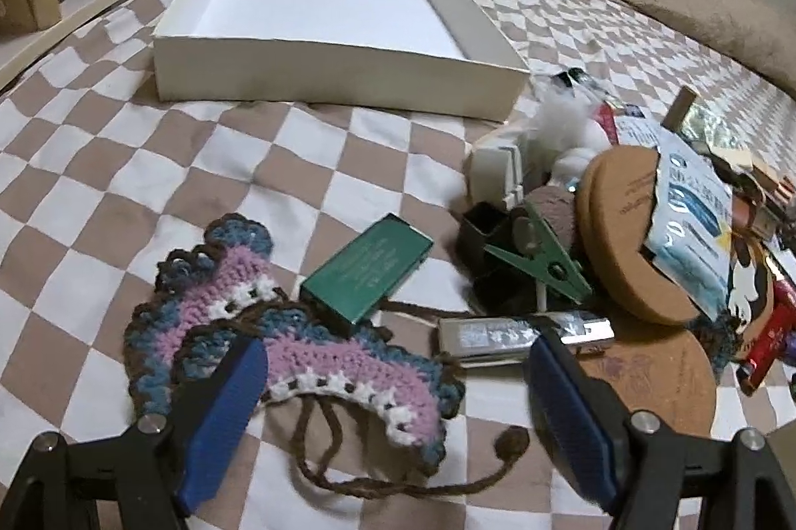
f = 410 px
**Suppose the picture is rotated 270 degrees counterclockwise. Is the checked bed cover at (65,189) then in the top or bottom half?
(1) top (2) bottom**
1

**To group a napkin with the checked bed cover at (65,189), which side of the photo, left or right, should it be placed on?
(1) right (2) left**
2

